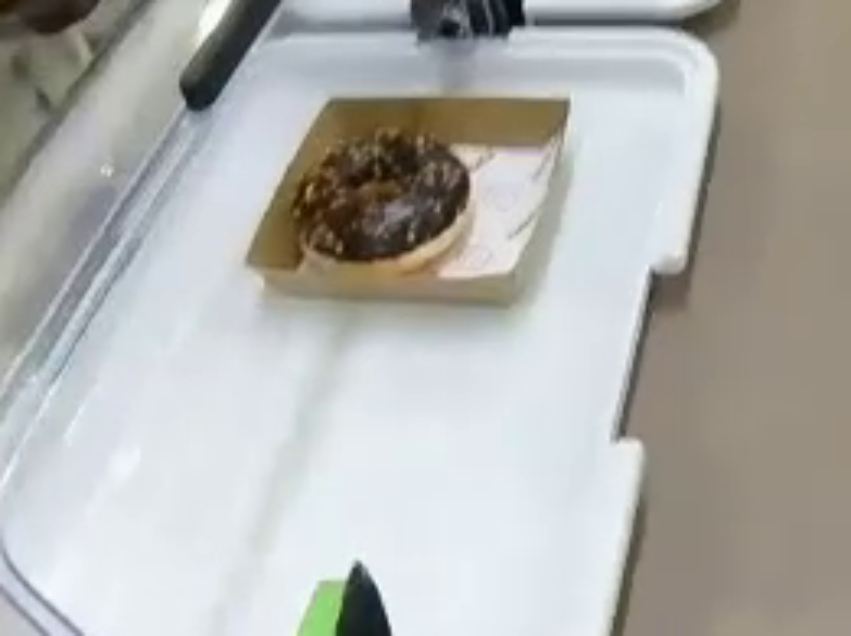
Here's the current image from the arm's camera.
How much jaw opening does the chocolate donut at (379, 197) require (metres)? 0.090
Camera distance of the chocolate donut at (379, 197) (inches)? 22.9
